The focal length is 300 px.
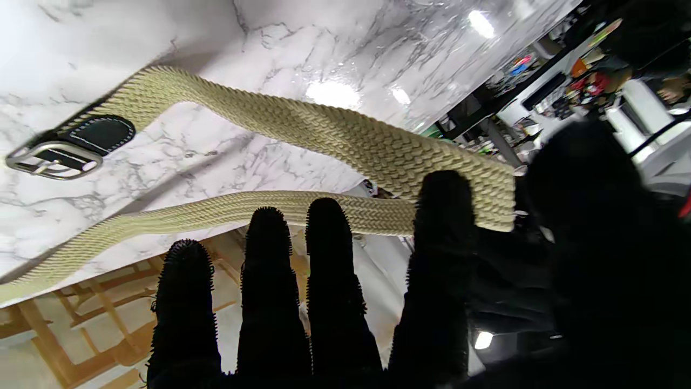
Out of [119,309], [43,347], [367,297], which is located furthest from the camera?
[367,297]

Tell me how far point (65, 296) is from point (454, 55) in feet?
2.481

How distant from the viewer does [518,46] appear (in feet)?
1.962

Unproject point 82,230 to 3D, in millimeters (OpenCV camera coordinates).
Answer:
(-264, 34, 301)

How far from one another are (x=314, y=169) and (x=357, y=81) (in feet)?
0.781

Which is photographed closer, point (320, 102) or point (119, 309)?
point (320, 102)

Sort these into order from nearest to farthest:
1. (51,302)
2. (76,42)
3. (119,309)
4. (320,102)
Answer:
1. (76,42)
2. (320,102)
3. (51,302)
4. (119,309)

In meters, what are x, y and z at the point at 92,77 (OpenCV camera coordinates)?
(-0.143, -0.070, 0.170)

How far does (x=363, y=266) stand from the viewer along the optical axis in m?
1.290

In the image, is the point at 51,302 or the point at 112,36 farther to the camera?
the point at 51,302

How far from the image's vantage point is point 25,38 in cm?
13.5

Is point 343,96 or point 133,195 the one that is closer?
point 133,195

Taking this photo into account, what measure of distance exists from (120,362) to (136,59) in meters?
0.549

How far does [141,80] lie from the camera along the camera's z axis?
18.7cm

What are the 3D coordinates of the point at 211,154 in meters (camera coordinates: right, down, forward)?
(-0.135, -0.046, 0.316)

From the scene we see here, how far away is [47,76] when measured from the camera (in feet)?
0.509

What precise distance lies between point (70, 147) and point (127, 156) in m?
0.051

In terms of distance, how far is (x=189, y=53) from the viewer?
0.632 feet

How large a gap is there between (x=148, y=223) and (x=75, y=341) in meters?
0.354

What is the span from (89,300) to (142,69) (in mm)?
535

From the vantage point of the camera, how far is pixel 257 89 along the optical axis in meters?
0.263

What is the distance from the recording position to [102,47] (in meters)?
0.158

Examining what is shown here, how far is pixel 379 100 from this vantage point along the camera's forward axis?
44.2cm
